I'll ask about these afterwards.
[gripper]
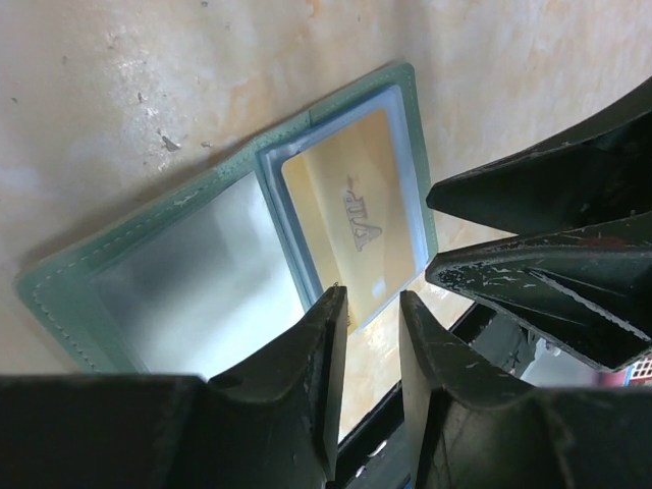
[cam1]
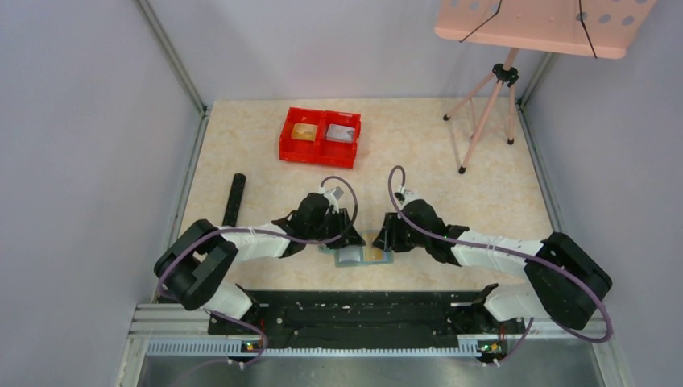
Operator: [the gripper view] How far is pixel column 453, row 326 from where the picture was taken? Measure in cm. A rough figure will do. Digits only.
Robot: 30
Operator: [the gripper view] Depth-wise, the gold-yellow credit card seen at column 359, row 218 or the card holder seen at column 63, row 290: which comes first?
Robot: card holder
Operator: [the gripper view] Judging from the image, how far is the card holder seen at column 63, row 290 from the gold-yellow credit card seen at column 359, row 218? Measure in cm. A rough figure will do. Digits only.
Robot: 10
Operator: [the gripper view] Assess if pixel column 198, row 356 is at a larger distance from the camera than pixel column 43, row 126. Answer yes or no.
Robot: yes
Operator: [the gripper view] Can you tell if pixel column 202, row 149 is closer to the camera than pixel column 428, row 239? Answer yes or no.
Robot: yes
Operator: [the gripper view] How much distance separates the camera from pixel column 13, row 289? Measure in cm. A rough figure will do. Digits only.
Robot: 12
